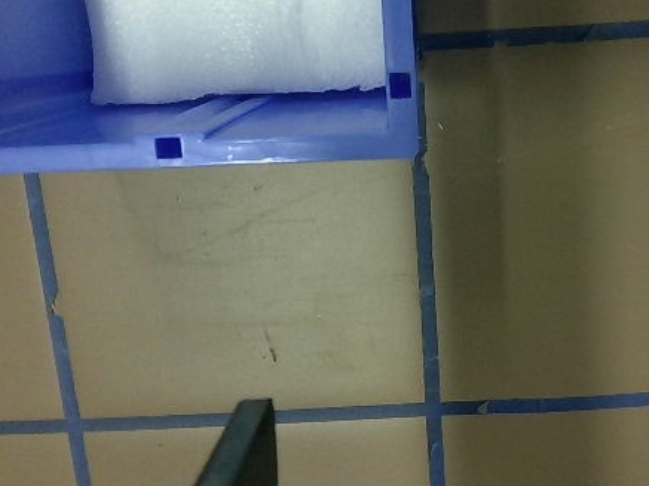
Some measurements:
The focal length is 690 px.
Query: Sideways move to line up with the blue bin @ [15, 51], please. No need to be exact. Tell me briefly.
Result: Best guess: 20 centimetres to the left.
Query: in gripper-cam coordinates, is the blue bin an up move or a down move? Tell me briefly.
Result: Shift up.
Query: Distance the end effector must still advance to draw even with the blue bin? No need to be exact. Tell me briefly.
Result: Approx. 17 centimetres.
